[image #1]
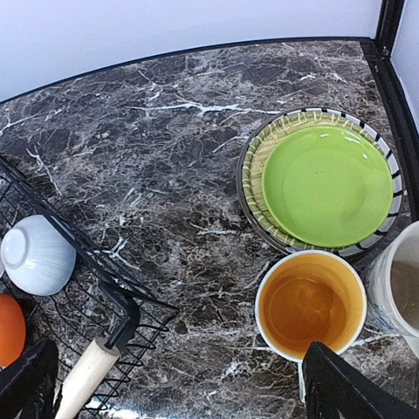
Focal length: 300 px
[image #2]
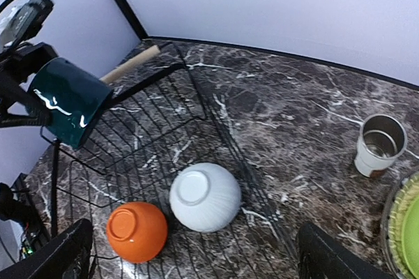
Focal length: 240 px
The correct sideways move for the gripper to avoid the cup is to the left.
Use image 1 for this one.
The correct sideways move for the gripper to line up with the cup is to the right.
